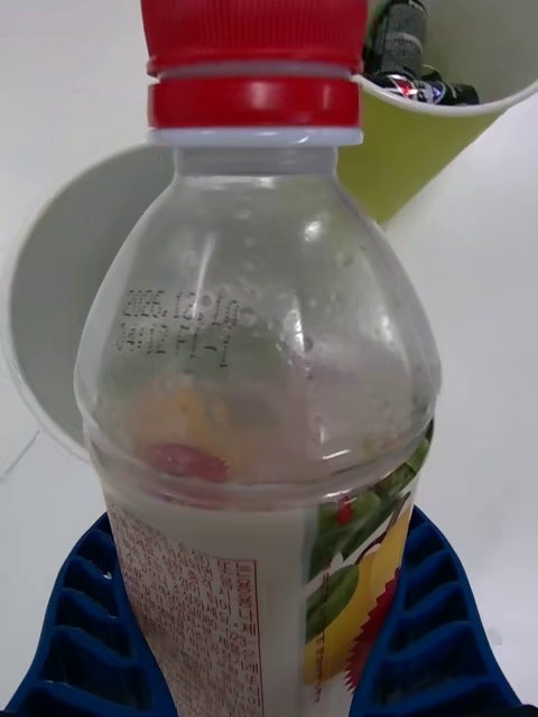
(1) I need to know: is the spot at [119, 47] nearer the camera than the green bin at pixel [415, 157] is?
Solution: No
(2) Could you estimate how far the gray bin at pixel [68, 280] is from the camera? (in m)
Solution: 0.309 m
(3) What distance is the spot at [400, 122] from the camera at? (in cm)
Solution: 29.7 cm
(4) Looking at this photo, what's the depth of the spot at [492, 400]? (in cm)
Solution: 49.1 cm
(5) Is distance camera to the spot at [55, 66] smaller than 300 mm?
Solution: No
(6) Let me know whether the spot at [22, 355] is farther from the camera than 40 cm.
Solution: No
